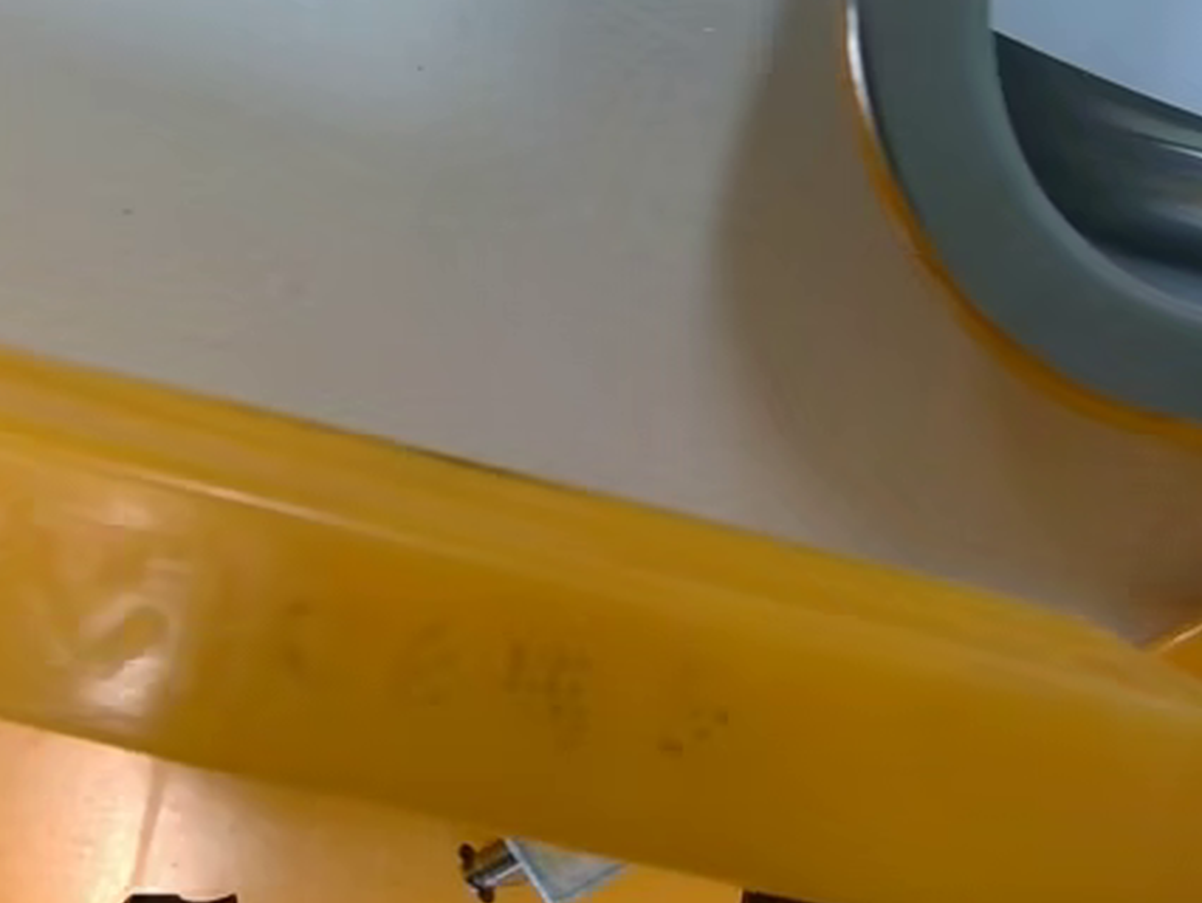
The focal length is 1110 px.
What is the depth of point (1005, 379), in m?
0.123
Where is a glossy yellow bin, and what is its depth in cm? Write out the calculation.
Location: (170, 577)
Edge pixels: (489, 829), (569, 491)
Span in pixels = √((569 − 489)² + (829 − 491)²) = 347 px
True span ≈ 1.8 cm
Distance = focal length × true span ÷ span in pixels = 1110 × 1.8 ÷ 347 = 5.8 cm
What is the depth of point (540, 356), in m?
0.122
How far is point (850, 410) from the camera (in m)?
0.124
